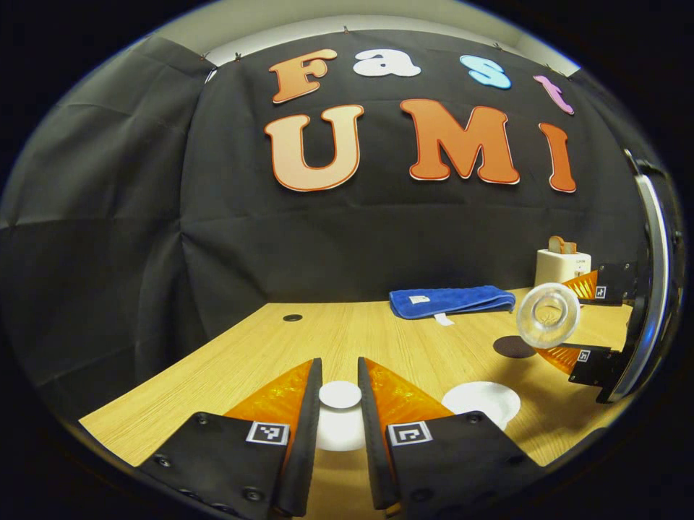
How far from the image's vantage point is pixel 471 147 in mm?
531

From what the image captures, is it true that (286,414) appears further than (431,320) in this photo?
No

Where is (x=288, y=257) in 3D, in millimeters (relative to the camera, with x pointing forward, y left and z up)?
(695, 179, 9)

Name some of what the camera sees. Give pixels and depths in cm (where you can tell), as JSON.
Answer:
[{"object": "white box", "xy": [561, 266]}, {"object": "folded blue towel", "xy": [449, 300], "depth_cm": 56.8}, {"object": "clear water bottle", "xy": [548, 315]}, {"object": "white teacup lid", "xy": [340, 419], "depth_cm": 8.6}, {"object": "wooden table", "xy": [337, 339], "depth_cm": 46.6}, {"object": "dark round coaster", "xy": [512, 347], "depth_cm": 32.4}]

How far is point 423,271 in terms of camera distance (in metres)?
0.66

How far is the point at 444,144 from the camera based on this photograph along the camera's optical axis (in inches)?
21.60

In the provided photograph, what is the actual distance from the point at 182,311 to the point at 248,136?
0.69 metres

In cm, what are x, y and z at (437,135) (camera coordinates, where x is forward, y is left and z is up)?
(54.6, -26.5, 41.1)

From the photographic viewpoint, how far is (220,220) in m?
0.65

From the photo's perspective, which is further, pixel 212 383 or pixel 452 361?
pixel 452 361

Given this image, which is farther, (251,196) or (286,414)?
(251,196)

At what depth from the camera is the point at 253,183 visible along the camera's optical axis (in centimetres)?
65.1

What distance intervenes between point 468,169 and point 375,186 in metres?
0.28

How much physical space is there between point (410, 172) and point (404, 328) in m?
0.47

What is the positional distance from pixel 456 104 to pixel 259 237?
31.57 inches

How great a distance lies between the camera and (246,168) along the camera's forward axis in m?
0.64

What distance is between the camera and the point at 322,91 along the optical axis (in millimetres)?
573

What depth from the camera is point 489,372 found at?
10.84 inches
